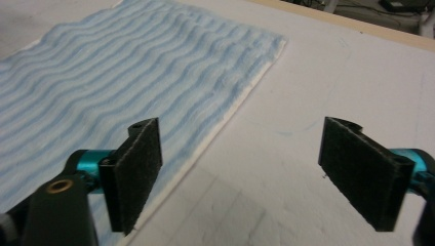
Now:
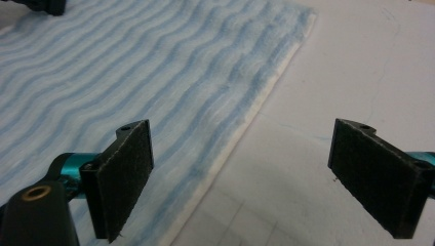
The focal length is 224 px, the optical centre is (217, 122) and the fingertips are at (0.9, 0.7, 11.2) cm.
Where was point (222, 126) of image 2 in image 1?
[205, 122]
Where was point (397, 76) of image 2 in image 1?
[344, 89]
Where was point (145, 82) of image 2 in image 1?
[147, 88]
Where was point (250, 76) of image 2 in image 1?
[230, 86]
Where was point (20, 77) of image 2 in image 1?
[46, 81]
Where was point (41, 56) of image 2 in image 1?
[63, 66]
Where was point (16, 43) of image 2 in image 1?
[42, 55]
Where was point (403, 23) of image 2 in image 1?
[354, 50]
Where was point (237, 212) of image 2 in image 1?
[212, 183]
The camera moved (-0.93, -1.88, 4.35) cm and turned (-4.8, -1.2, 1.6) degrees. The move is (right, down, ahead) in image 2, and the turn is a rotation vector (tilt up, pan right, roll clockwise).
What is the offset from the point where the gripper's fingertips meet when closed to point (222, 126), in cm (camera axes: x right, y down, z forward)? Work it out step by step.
Match in image 1: (205, 122)
Lens distortion: small
With the camera's turn undone = (205, 122) rotated by (4.8, 1.2, -1.6) degrees = (209, 103)
Disparity in y = 103 - 126 = -23 px
Pixels from centre = 103 - 122 = -19 px
Depth = (focal length × move down - pixels from centre × move ahead) / disparity = (224 × (-1.88) - (-19) × 4.35) / (-23) = (-421.12 - (-82.65)) / (-23) = -338.47 / (-23) = 14.7 cm
Right of the camera = (x - centre x) × depth / focal length = (222 - 217) × 14.7 / 224 = 0.3 cm
Down from the camera = (y - centre y) × depth / focal length = (126 - 122) × 14.7 / 224 = 0.3 cm
From the fingertips = (right, down, depth) - fingertips = (0.3, 0.3, 14.7) - (0.9, 0.7, 11.2) = (-0.6, -0.4, 3.5) cm
Would closing now pinch that exact spot? no
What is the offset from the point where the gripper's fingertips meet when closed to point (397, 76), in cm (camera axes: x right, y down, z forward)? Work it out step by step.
Match in image 1: (344, 89)
Lens distortion: small
With the camera's turn undone = (344, 89) rotated by (4.8, 1.2, -1.6) degrees = (351, 65)
Disparity in x = 351 - 397 = -46 px
Pixels from centre = 351 - 217 = 134 px
Depth = (focal length × move right - pixels from centre × move ahead) / disparity = (224 × (-0.93) - 134 × 4.35) / (-46) = (-208.32 - 582.9) / (-46) = -791.22 / (-46) = 17.2 cm
Right of the camera ≈ 14.0 cm
Down from the camera ≈ -3.6 cm
From the fingertips = (right, down, depth) - fingertips = (14.0, -3.6, 17.2) - (0.9, 0.7, 11.2) = (13.1, -4.3, 6.0) cm
Would closing now pinch that exact spot? no
